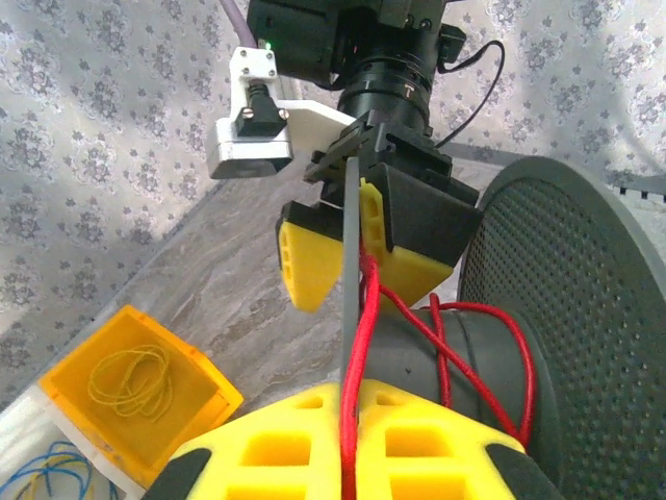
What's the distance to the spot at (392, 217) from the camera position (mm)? Roughly 176mm.
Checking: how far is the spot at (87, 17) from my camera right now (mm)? The camera is 497mm from the spot at (87, 17).
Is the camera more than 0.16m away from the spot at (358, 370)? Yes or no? no
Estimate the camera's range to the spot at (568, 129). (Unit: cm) It's 68.1cm away.
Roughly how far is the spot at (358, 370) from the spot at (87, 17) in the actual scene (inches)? The distance is about 24.1in.
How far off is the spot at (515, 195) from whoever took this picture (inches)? Depth: 6.0in.
